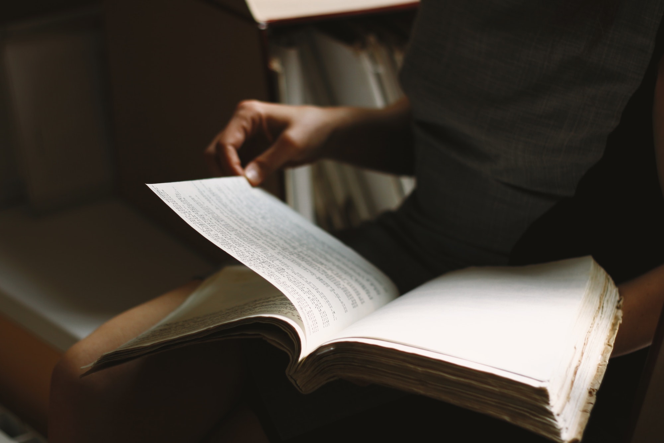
Guess how far the turning page @ (283, 251) is from the lens.
(A) 58.0 cm (B) 213.3 cm (C) 89.5 cm (D) 138.2 cm
(A) 58.0 cm
